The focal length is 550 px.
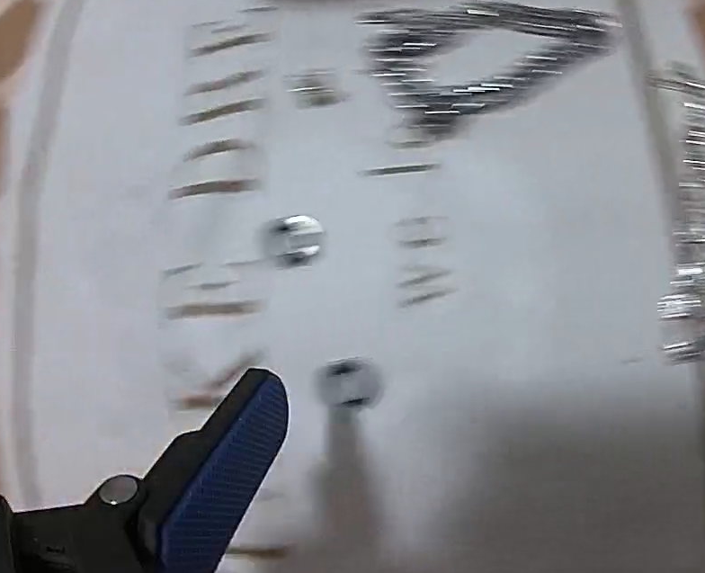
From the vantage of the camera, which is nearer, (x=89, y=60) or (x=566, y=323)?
(x=566, y=323)

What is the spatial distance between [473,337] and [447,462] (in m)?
0.035

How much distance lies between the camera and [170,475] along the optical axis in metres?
0.085

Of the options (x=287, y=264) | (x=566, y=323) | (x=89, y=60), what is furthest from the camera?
(x=89, y=60)

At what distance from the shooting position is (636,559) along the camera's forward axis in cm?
12.7

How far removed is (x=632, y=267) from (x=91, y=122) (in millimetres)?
193

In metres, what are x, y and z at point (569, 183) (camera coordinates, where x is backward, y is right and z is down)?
(-0.146, 0.061, -0.029)

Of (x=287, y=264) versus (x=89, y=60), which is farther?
(x=89, y=60)

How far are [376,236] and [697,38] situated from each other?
12.5cm

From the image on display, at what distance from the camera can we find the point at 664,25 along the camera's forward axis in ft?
0.477

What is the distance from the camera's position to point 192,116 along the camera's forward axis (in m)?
0.177

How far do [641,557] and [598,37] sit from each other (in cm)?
16.1

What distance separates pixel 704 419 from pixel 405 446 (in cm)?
8.4

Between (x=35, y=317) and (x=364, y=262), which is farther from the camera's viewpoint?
(x=35, y=317)

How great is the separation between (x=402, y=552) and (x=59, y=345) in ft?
0.428

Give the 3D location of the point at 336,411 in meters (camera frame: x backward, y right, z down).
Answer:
(-0.151, -0.005, 0.034)

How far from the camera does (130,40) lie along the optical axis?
191 mm

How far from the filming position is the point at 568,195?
0.145 m

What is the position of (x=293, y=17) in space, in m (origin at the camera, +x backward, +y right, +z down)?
(-0.175, -0.024, -0.090)

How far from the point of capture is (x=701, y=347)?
13.0 centimetres

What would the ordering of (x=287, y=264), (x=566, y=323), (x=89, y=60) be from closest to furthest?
(x=566, y=323)
(x=287, y=264)
(x=89, y=60)

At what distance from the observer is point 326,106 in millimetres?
166

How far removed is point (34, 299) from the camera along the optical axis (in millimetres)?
182
